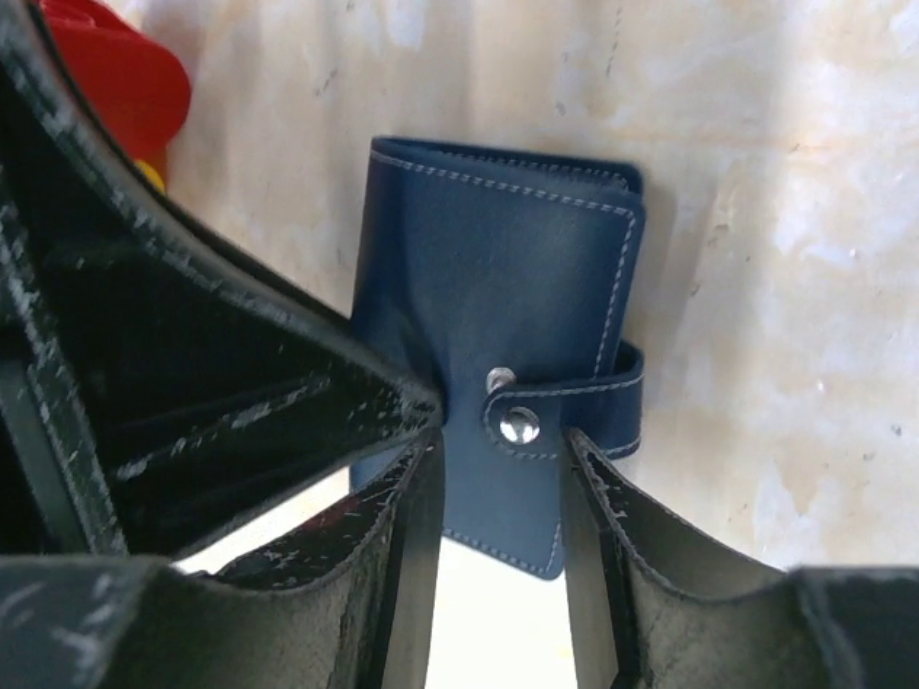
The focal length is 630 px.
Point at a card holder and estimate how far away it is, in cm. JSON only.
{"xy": [502, 228], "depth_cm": 14.5}
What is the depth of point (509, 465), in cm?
16.2
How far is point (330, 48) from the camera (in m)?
0.18
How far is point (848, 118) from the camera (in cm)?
13.0
